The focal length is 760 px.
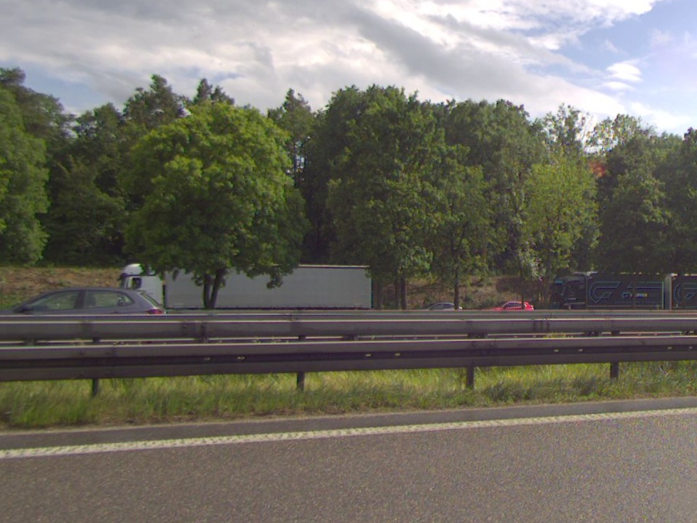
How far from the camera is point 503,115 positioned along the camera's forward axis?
73551 millimetres

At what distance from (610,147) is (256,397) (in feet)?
242

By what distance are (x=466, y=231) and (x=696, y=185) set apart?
1462 centimetres

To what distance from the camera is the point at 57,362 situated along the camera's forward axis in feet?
25.7

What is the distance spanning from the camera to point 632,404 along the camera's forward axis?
29.1 ft

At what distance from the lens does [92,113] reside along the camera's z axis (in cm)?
8047

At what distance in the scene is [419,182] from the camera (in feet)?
127

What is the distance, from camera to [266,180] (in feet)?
116

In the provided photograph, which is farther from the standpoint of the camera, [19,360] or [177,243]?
[177,243]

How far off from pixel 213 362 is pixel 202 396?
0.34 meters

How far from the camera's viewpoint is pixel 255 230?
3726cm

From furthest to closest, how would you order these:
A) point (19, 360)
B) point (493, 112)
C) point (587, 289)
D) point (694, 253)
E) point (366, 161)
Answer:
point (493, 112) > point (587, 289) > point (694, 253) > point (366, 161) > point (19, 360)

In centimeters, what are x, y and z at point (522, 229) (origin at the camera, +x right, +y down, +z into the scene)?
(987, -174, 4226)

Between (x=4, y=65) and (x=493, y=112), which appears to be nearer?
(x=493, y=112)

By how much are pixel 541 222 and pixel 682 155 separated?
1373 centimetres

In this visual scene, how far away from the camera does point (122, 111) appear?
8390cm

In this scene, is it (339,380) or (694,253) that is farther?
(694,253)

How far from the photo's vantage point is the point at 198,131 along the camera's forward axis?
35.3 m

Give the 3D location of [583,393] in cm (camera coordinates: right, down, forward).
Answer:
(274, 149, 855)

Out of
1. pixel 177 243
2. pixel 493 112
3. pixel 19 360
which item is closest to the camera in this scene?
pixel 19 360

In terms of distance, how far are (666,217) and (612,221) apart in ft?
12.1

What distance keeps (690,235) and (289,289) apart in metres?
27.4

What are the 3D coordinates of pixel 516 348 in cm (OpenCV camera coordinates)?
(198, 99, 880)
